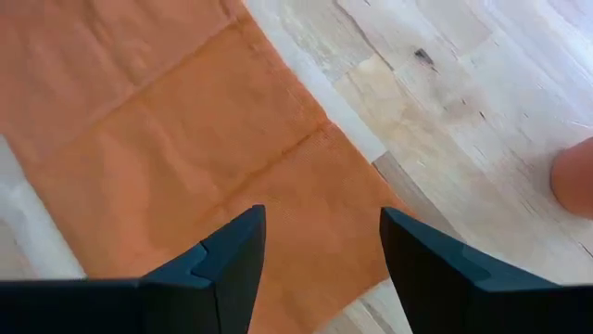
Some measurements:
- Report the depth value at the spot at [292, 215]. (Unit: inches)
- 9 inches
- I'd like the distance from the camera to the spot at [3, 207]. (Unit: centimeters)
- 25 centimeters
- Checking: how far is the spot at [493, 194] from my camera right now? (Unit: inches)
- 9 inches
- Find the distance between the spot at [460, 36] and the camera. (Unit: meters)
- 0.24 meters
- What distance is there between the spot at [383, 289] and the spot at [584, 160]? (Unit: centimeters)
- 16 centimeters
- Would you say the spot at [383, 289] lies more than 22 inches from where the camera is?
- no
